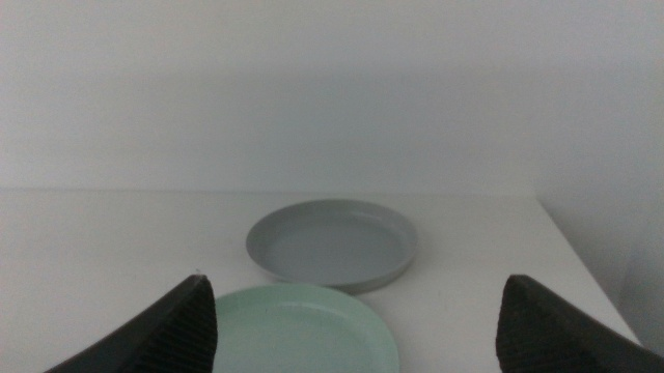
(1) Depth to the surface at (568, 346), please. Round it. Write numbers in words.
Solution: Nine centimetres.
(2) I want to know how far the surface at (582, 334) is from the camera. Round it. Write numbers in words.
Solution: Nine centimetres.
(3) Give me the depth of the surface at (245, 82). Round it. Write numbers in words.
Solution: Sixty-one centimetres.
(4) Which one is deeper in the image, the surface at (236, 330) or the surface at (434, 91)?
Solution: The surface at (434, 91).
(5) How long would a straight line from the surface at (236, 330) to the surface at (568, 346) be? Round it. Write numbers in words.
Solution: Thirty-five centimetres.
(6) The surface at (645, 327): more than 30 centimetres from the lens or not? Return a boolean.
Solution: True
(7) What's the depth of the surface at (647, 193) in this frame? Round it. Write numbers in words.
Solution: Sixty-four centimetres.
